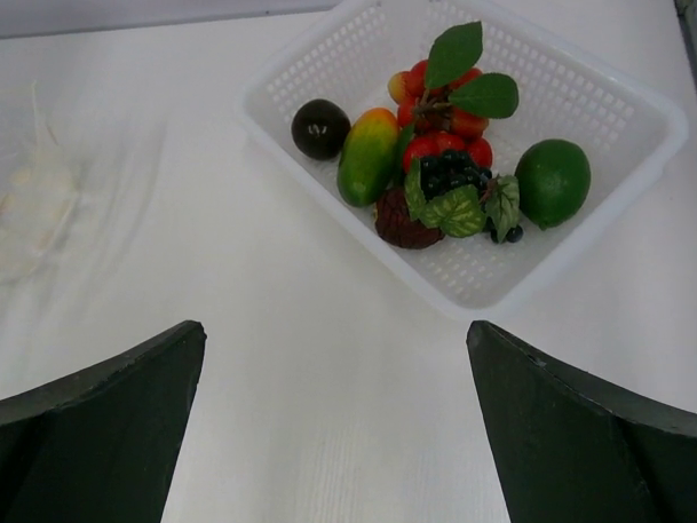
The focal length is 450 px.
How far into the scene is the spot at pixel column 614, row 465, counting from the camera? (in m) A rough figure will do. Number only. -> 0.07
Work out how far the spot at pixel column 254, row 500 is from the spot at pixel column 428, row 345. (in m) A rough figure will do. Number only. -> 0.21
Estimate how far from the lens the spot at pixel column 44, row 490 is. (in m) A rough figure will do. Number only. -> 0.07
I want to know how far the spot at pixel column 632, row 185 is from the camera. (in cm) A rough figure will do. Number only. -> 34
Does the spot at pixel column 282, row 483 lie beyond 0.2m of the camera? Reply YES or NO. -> YES.
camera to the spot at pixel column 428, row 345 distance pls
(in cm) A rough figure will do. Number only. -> 42
